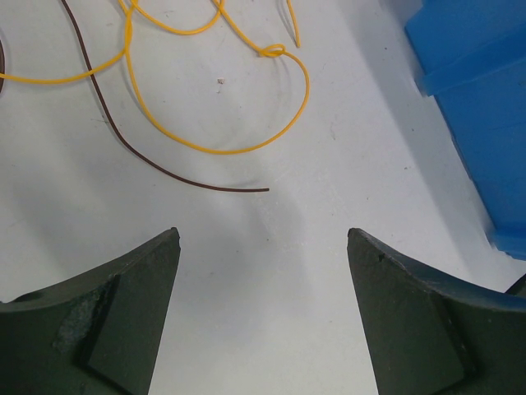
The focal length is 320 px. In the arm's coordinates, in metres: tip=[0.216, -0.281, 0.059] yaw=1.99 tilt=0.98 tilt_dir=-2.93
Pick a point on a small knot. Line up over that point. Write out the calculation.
Small knot: at (276, 49)
Going straight down, the gripper lands at: (238, 234)
Error right in the picture ≈ 0.023 m
Error up in the picture ≈ 0.118 m
Picture right, in the arm's axes = (cos(yaw), sin(yaw)) = (cos(1.99), sin(1.99)) = (-0.407, 0.913)
Picture up, in the arm's axes = (-sin(yaw), cos(yaw)) = (-0.913, -0.407)
Move = error right × picture right + error up × picture up = 0.023 × (-0.407, 0.913) + 0.118 × (-0.913, -0.407) = (-0.117, -0.027) m
Target = tip + move = (0.216, -0.281) + (-0.117, -0.027) = (0.099, -0.308) m
Distance to move = √((-0.117)² + (-0.027)²) = 0.120 m
Lined up before the move (within 0.02 m)? 0.120 ≥ 0.02, so no
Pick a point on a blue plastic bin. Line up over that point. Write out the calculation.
Blue plastic bin: at (468, 43)
Going straight down, the gripper lands at: (238, 234)
Error right in the picture ≈ 0.136 m
Error up in the picture ≈ 0.118 m
Picture right, in the arm's axes = (cos(yaw), sin(yaw)) = (cos(1.99), sin(1.99)) = (-0.407, 0.913)
Picture up, in the arm's axes = (-sin(yaw), cos(yaw)) = (-0.913, -0.407)
Move = error right × picture right + error up × picture up = 0.136 × (-0.407, 0.913) + 0.118 × (-0.913, -0.407) = (-0.163, 0.076) m
Target = tip + move = (0.216, -0.281) + (-0.163, 0.076) = (0.053, -0.205) m
Distance to move = √((-0.163)² + 0.076²) = 0.180 m
Lined up before the move (within 0.02 m)? 0.180 ≥ 0.02, so no
